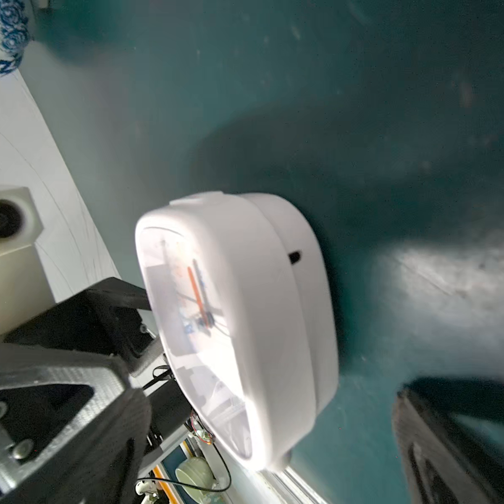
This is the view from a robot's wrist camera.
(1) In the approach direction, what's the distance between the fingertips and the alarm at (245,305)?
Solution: The alarm at (245,305) is 0.2 inches ahead.
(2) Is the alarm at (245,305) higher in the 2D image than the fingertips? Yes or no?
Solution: Yes.
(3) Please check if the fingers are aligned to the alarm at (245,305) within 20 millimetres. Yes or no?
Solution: no
